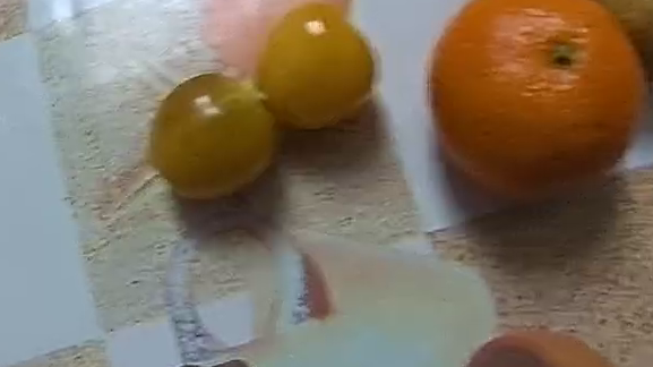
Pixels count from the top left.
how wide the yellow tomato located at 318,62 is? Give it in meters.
0.021 m.
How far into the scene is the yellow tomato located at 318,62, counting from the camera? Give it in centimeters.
11.6 cm.
